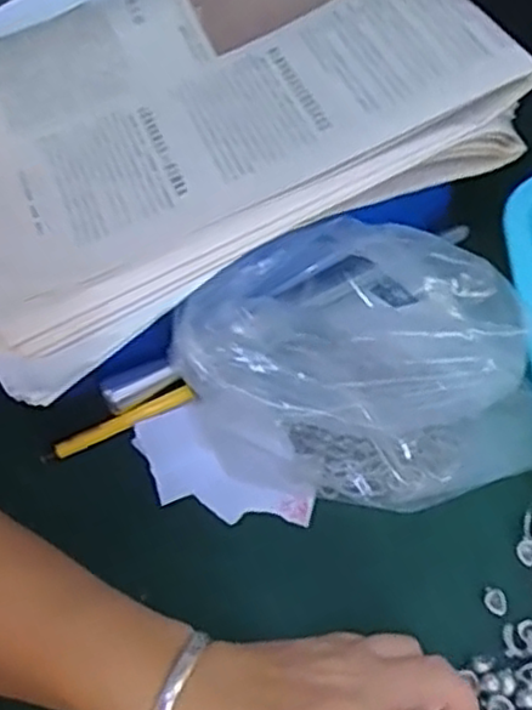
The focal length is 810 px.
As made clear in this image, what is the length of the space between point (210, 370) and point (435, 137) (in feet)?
0.511

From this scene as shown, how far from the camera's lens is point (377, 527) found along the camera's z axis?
426 millimetres

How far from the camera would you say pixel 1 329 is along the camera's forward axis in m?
0.382

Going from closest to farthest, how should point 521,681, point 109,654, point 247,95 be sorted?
point 109,654 → point 521,681 → point 247,95

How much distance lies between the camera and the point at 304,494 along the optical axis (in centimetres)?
43.4

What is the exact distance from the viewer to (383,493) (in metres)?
0.433

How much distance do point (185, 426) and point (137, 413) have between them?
3.0 cm

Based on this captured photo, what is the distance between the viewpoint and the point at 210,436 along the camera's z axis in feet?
1.474

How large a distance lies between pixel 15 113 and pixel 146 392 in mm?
170

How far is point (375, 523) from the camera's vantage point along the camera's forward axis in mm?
427

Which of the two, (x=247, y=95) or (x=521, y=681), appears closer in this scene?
(x=521, y=681)

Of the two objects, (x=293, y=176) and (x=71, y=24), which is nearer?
(x=293, y=176)

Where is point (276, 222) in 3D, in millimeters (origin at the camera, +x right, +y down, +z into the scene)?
(5, -62, 385)

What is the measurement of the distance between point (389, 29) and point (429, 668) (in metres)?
0.310

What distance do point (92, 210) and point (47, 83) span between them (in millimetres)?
98

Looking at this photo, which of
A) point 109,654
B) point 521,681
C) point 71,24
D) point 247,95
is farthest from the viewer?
point 71,24

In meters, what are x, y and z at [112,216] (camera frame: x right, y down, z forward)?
(-0.076, -0.068, 0.403)

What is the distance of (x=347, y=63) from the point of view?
0.409m

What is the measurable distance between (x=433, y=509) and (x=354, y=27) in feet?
0.843

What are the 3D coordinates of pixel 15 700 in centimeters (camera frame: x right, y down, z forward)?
(-11.1, 15.4, 35.6)

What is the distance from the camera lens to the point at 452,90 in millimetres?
386

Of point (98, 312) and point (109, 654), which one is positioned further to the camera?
point (98, 312)

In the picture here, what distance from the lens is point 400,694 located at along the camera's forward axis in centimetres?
32.6
